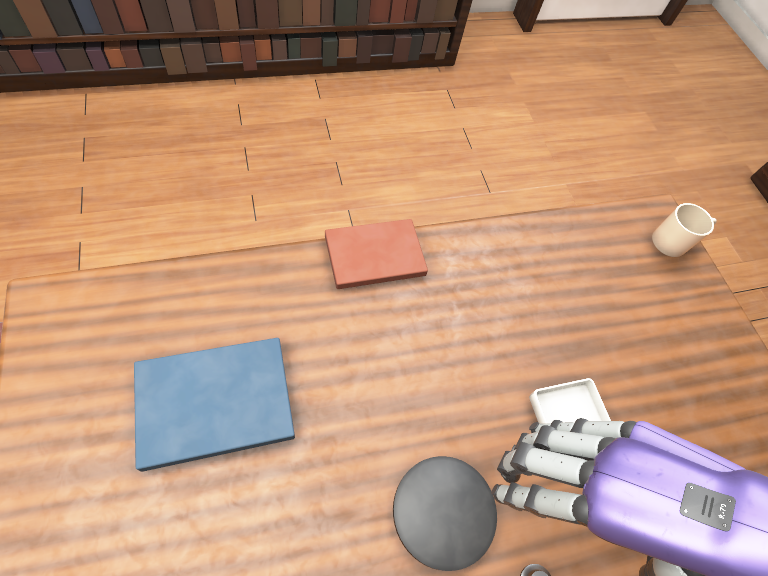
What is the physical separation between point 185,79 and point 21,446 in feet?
6.20

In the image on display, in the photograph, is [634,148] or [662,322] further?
[634,148]

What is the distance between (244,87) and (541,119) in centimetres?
142.0

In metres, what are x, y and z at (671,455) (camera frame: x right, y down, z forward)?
(0.292, 0.170, 0.512)

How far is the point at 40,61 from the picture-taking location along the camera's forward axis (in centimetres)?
204.6

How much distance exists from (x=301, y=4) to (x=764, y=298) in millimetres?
2286

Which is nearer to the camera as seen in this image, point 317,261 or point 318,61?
point 317,261

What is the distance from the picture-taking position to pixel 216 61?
88.33 inches

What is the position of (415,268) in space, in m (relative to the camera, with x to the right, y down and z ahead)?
(0.067, -0.042, 1.076)

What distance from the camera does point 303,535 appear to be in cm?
83.1

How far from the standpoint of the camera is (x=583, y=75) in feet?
8.72

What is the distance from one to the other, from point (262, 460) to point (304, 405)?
119mm

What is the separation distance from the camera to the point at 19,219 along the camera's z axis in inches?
72.91

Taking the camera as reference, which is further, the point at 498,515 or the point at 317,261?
the point at 317,261

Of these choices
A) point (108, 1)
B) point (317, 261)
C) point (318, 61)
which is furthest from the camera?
point (318, 61)

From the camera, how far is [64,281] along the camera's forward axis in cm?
99.3

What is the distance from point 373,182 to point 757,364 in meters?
1.48

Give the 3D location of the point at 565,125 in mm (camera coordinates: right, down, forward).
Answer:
(885, -793, 2455)

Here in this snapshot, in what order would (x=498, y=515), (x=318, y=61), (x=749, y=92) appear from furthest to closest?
1. (x=749, y=92)
2. (x=318, y=61)
3. (x=498, y=515)

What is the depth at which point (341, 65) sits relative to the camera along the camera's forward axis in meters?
2.40

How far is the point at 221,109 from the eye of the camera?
223.3cm

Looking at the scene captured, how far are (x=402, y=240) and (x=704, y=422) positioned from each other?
2.354 ft

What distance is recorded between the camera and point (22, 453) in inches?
33.01
